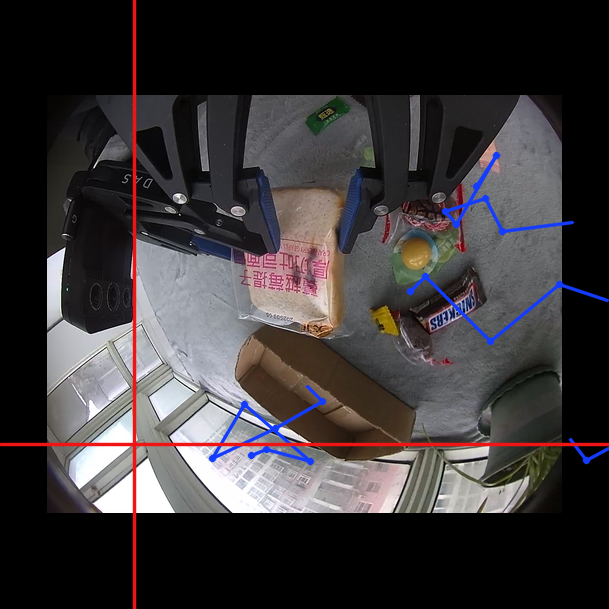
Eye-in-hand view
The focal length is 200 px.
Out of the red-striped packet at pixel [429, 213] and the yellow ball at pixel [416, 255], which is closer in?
the red-striped packet
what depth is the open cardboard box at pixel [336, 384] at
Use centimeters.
21 cm
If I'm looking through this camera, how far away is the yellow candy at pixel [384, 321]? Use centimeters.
17 cm
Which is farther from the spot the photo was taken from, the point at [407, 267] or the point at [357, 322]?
the point at [357, 322]
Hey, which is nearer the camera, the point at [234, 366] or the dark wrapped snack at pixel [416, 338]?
the dark wrapped snack at pixel [416, 338]
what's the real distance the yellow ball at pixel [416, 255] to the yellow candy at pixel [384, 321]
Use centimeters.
6 cm
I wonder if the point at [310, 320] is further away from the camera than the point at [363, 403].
no
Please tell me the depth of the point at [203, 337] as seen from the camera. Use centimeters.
47 cm
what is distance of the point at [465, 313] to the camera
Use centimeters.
13 cm
